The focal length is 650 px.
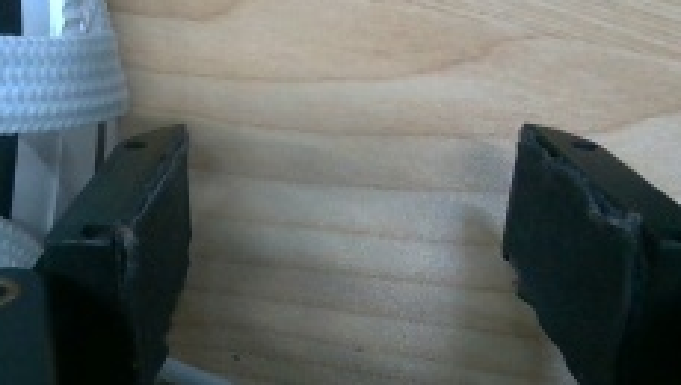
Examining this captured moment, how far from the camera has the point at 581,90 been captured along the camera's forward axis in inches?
5.08

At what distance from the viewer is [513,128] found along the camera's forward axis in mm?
125

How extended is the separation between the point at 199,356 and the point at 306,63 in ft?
0.198

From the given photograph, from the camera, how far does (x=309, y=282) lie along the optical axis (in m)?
0.109

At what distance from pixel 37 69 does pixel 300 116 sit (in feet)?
0.183

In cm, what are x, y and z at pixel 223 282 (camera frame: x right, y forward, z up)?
(-2.0, 10.9, -1.5)

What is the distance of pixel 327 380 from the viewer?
10.3 centimetres

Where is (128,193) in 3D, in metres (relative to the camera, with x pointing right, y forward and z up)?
(-0.024, 0.072, 0.000)

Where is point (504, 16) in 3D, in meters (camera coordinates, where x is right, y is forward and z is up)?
(0.034, 0.137, 0.037)

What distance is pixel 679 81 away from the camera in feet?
0.430

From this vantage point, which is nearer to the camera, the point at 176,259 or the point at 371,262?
the point at 176,259

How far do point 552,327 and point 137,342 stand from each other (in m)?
0.055

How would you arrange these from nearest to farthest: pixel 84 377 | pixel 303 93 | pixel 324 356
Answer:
1. pixel 84 377
2. pixel 324 356
3. pixel 303 93

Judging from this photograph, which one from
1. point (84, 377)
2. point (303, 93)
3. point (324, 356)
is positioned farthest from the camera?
point (303, 93)

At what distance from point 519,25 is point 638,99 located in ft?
0.089

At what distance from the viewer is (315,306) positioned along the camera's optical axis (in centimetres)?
10.8

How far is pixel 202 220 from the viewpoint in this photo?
11.3 cm

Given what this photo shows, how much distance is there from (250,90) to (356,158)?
1.01 inches

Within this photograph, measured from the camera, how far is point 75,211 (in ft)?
0.225

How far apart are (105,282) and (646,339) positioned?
0.189 feet

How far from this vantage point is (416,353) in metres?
0.105

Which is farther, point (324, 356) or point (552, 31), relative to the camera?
point (552, 31)

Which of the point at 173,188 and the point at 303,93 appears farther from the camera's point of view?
the point at 303,93
